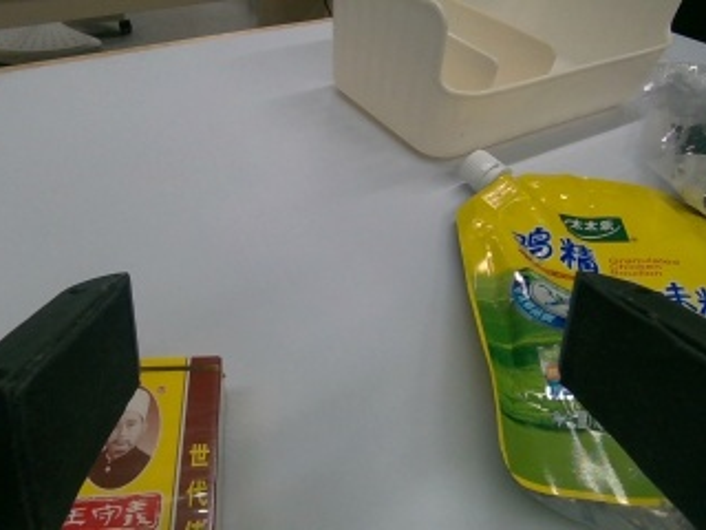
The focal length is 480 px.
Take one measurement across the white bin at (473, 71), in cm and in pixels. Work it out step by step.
True size ~ 22.5 cm
Edges: (336, 78), (645, 78)
Apparent size = 645 - 336 = 309 px
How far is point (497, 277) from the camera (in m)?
0.208
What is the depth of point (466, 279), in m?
0.212
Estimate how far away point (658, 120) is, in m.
0.361
